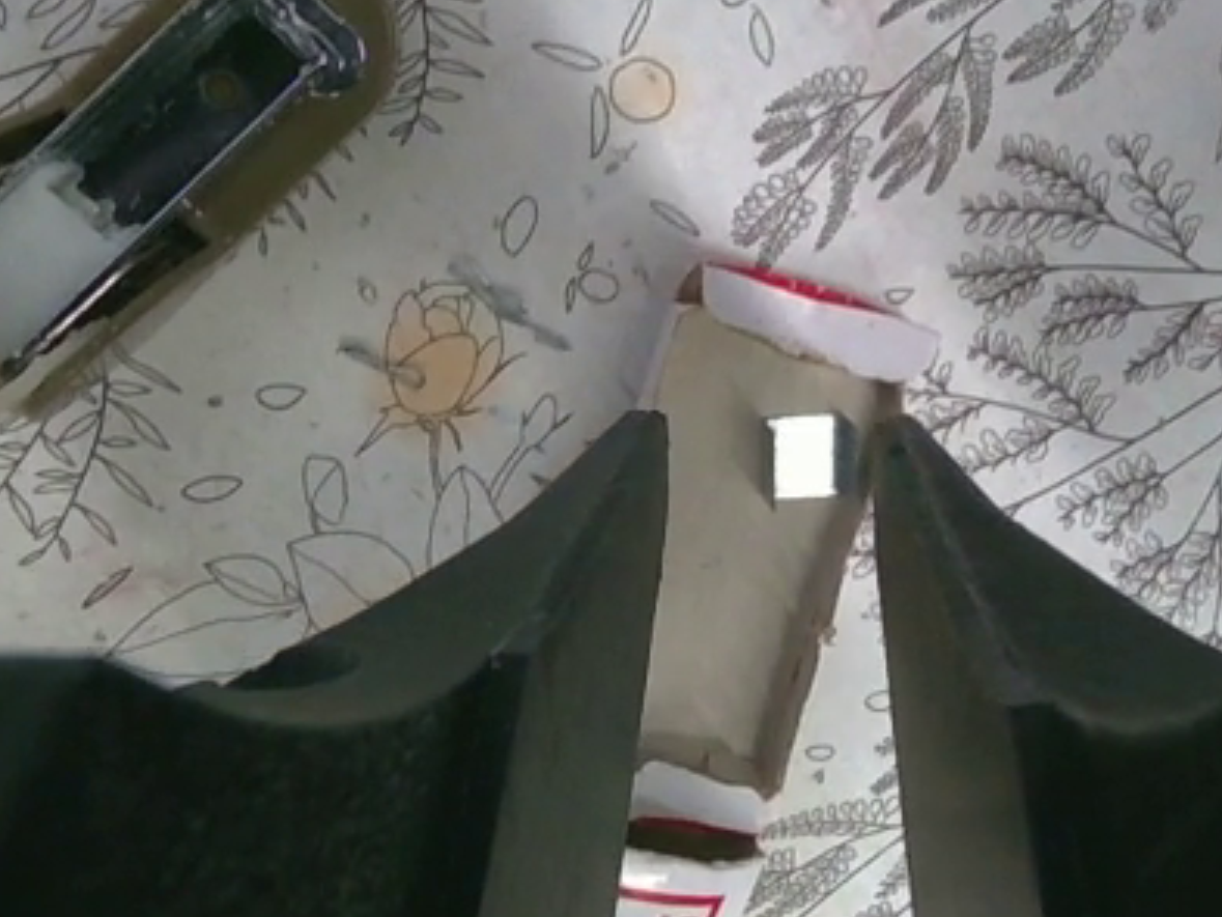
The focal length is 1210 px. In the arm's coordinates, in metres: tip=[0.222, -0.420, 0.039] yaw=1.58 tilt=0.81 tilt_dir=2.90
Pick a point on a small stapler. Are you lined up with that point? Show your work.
Small stapler: pixel (73, 219)
Spot straight below the gripper: (717, 397)
Gap right in the image ≈ -0.079 m
Gap up in the image ≈ 0.027 m
Image right, in the arm's axes = (cos(yaw), sin(yaw)) = (cos(1.58), sin(1.58)) = (-0.009, 1.000)
Image up, in the arm's axes = (-sin(yaw), cos(yaw)) = (-1.000, -0.009)
Move = gap right * image right + gap up * image up = -0.079 * (-0.009, 1.000) + 0.027 * (-1.000, -0.009) = (-0.026, -0.079) m
Target = tip + move = (0.222, -0.420) + (-0.026, -0.079) = (0.196, -0.499) m
Distance to move = sqrt((-0.026)^2 + (-0.079)^2) = 0.083 m
Lined up (within 0.02 m)? 0.083 >= 0.02, so no
